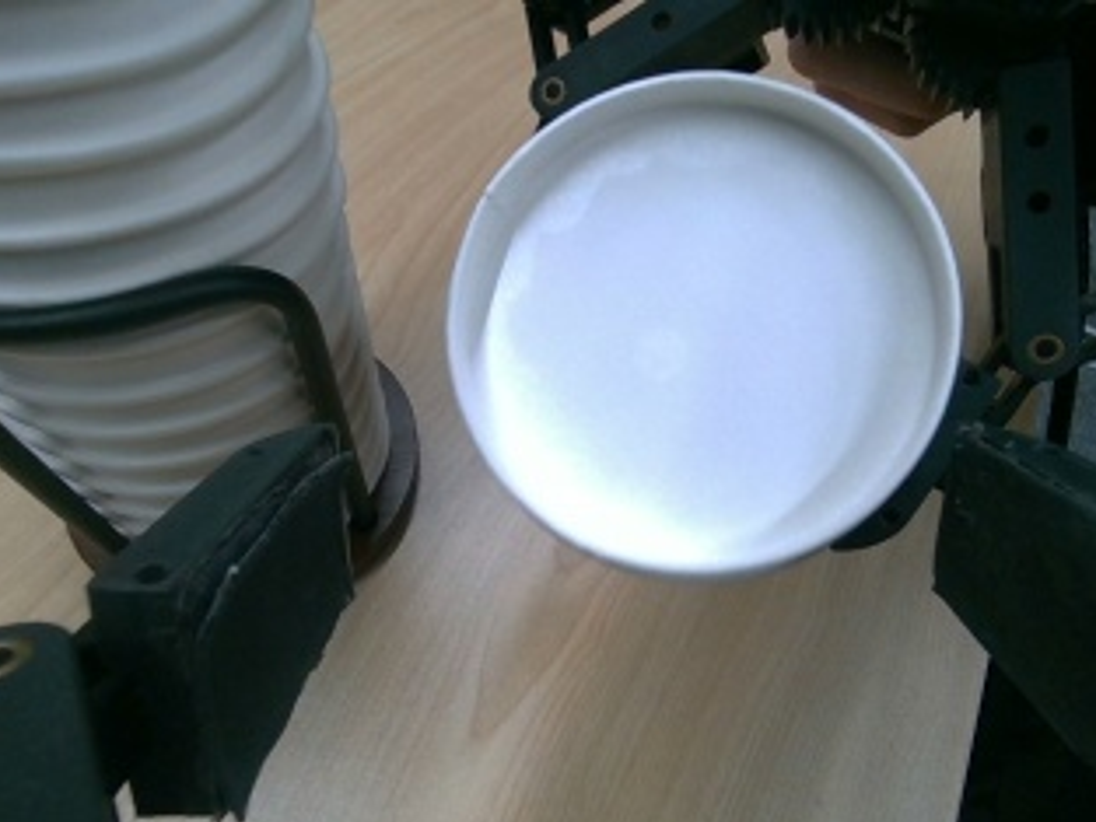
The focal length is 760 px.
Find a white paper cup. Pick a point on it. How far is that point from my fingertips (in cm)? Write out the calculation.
Where the fingertips would meet: at (629, 470), depth ≈ 11.4 cm
White paper cup: at (705, 288), depth ≈ 10.1 cm
Ahead = object depth − fingertip depth = 10.1 − 11.4 = -1.3 cm
Right of the fingertips ≈ 0.9 cm
Down from the fingertips ≈ -2.5 cm
Distance = √(ahead² + right² + down²) = √((-1.3)² + 0.9² + (-2.5)²) = 3.0 cm
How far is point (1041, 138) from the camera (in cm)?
11.8
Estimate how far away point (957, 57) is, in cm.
12.2
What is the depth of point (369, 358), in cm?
20.7
